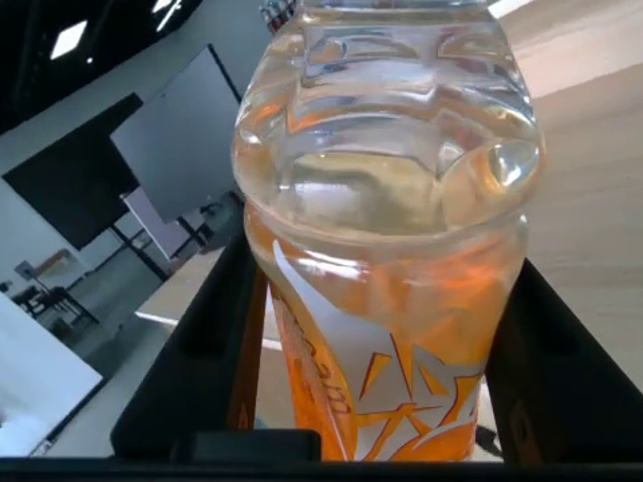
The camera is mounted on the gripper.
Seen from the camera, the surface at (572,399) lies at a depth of 71 millimetres.
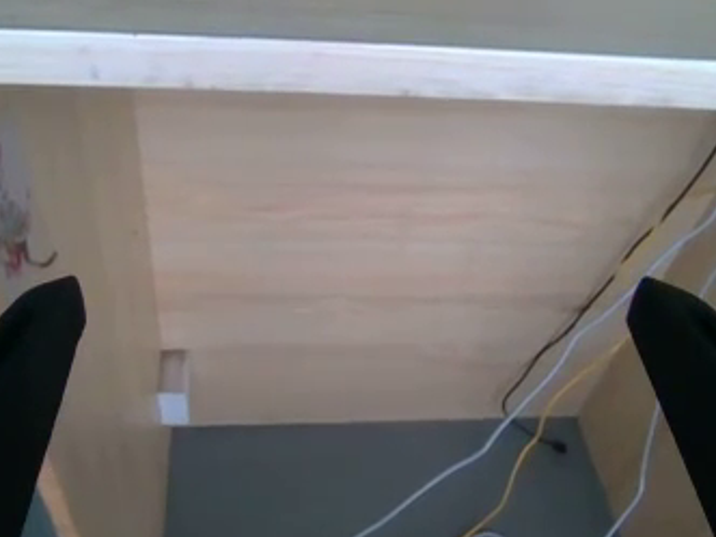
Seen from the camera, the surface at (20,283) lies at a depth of 359 millimetres.
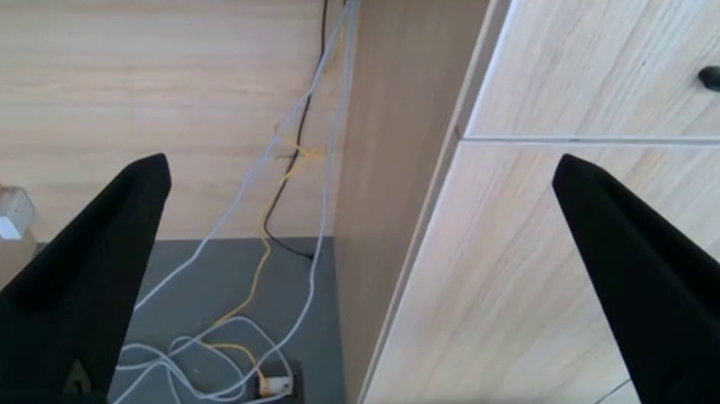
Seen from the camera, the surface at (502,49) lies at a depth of 337 millimetres.
